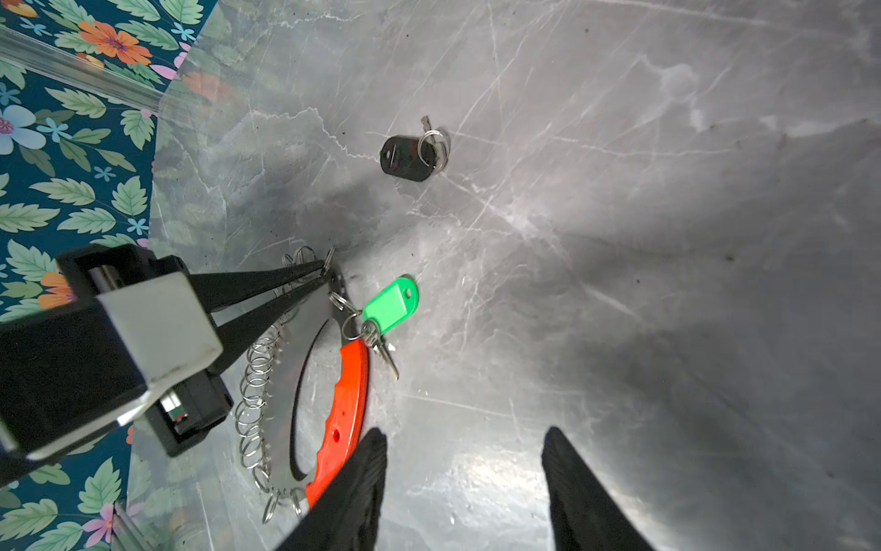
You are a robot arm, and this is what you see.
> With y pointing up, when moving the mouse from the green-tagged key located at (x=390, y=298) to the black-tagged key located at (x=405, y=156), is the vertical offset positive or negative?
Positive
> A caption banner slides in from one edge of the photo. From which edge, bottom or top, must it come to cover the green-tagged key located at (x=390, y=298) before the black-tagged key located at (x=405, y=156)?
Bottom
